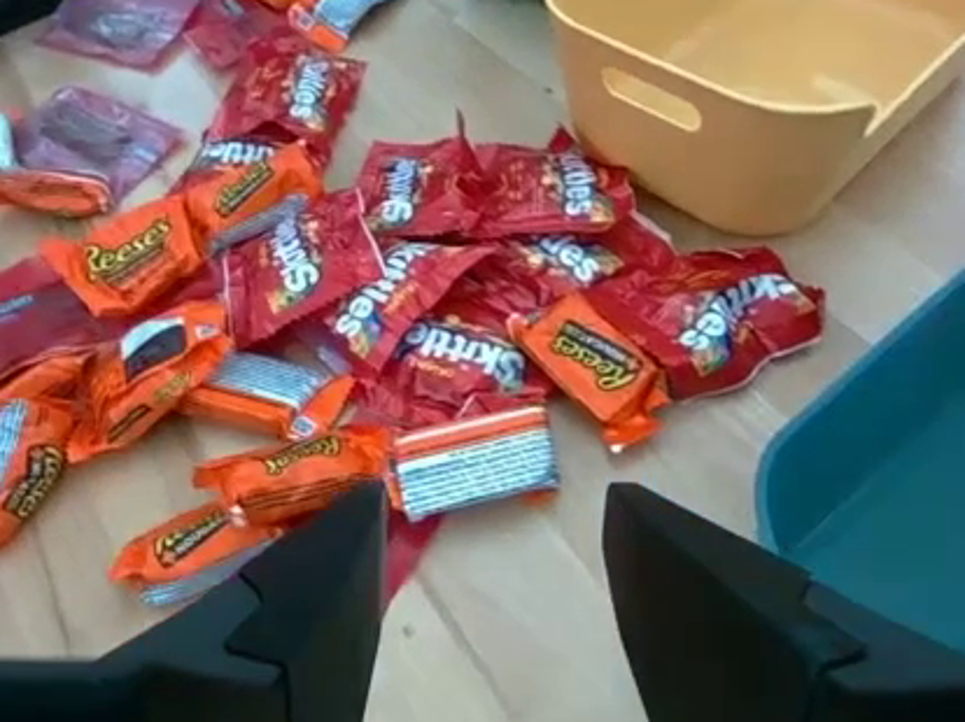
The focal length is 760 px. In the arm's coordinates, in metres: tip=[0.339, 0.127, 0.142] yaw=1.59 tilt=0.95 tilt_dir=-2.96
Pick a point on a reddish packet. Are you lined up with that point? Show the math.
Reddish packet: pixel (716, 315)
Going straight down, the gripper lands at: (568, 694)
Error right in the image ≈ 0.067 m
Error up in the image ≈ 0.128 m
Image right, in the arm's axes = (cos(yaw), sin(yaw)) = (cos(1.59), sin(1.59)) = (-0.019, 1.000)
Image up, in the arm's axes = (-sin(yaw), cos(yaw)) = (-1.000, -0.019)
Move = error right × image right + error up × image up = 0.067 × (-0.019, 1.000) + 0.128 × (-1.000, -0.019) = (-0.129, 0.065) m
Goal = tip + move = (0.339, 0.127) + (-0.129, 0.065) = (0.210, 0.192) m
Length of the move = √((-0.129)² + 0.065²) = 0.144 m
Lined up (within 0.02 m)? 0.144 ≥ 0.02, so no
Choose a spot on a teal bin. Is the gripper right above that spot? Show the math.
Teal bin: pixel (949, 506)
Going straight down, the gripper lands at: (568, 694)
Error right in the image ≈ 0.129 m
Error up in the image ≈ 0.054 m
Image right, in the arm's axes = (cos(yaw), sin(yaw)) = (cos(1.59), sin(1.59)) = (-0.019, 1.000)
Image up, in the arm's axes = (-sin(yaw), cos(yaw)) = (-1.000, -0.019)
Move = error right × image right + error up × image up = 0.129 × (-0.019, 1.000) + 0.054 × (-1.000, -0.019) = (-0.056, 0.128) m
Goal = tip + move = (0.339, 0.127) + (-0.056, 0.128) = (0.283, 0.255) m
Length of the move = √((-0.056)² + 0.128²) = 0.140 m
Lined up (within 0.02 m)? 0.140 ≥ 0.02, so no
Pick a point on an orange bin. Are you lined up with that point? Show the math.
Orange bin: pixel (754, 59)
Going straight down, the gripper lands at: (568, 694)
Error right in the image ≈ 0.122 m
Error up in the image ≈ 0.297 m
Image right, in the arm's axes = (cos(yaw), sin(yaw)) = (cos(1.59), sin(1.59)) = (-0.019, 1.000)
Image up, in the arm's axes = (-sin(yaw), cos(yaw)) = (-1.000, -0.019)
Move = error right × image right + error up × image up = 0.122 × (-0.019, 1.000) + 0.297 × (-1.000, -0.019) = (-0.299, 0.116) m
Goal = tip + move = (0.339, 0.127) + (-0.299, 0.116) = (0.040, 0.243) m
Length of the move = √((-0.299)² + 0.116²) = 0.321 m
Lined up (within 0.02 m)? 0.321 ≥ 0.02, so no
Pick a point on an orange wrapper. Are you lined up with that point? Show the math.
Orange wrapper: pixel (581, 350)
Going straight down, the gripper lands at: (568, 694)
Error right in the image ≈ 0.017 m
Error up in the image ≈ 0.117 m
Image right, in the arm's axes = (cos(yaw), sin(yaw)) = (cos(1.59), sin(1.59)) = (-0.019, 1.000)
Image up, in the arm's axes = (-sin(yaw), cos(yaw)) = (-1.000, -0.019)
Move = error right × image right + error up × image up = 0.017 × (-0.019, 1.000) + 0.117 × (-1.000, -0.019) = (-0.117, 0.015) m
Goal = tip + move = (0.339, 0.127) + (-0.117, 0.015) = (0.222, 0.142) m
Length of the move = √((-0.117)² + 0.015²) = 0.118 m
Lined up (within 0.02 m)? 0.118 ≥ 0.02, so no
